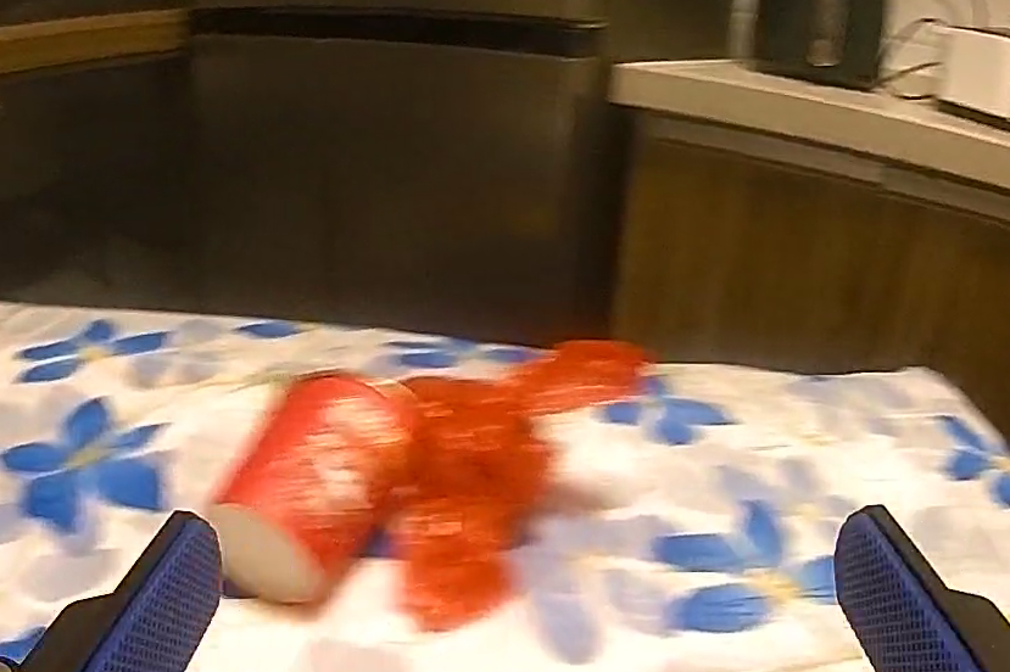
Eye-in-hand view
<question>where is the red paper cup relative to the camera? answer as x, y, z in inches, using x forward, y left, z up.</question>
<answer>(9.8, 3.1, -2.7)</answer>
